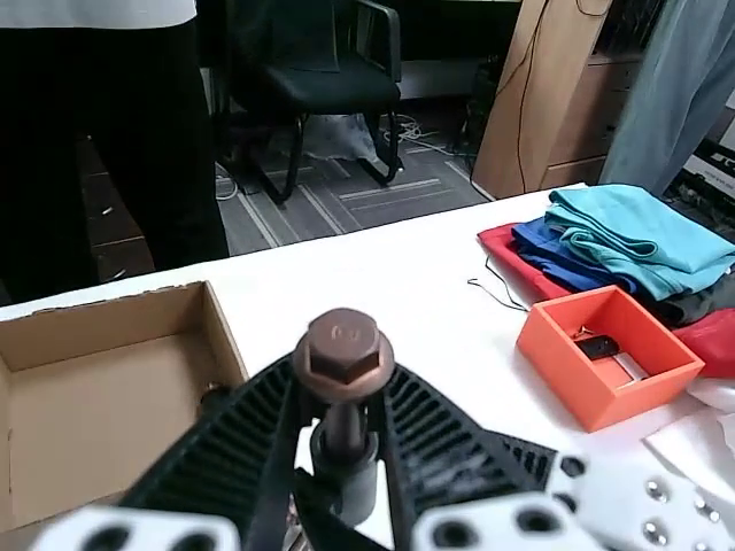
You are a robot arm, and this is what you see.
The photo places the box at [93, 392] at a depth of 14.9 in.
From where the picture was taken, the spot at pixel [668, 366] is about 17.4 in away.
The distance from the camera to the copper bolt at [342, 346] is 4.4 in.
